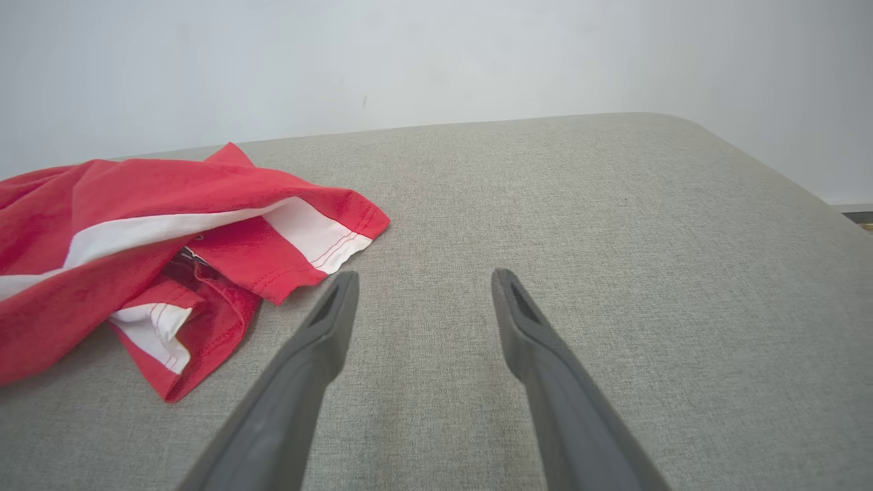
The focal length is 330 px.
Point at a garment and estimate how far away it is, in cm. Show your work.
Position in the image: (150, 244)
Endpoints: (194, 161), (194, 386)
Size in pixels = 386 - 161 = 225 px
Real size ≈ 13.4 cm
Distance = focal length * real size / size in pixels = 330 * 13.4 / 225 = 19.7 cm
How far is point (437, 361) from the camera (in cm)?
17.9
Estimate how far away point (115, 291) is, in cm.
17.6
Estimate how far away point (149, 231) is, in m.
0.176
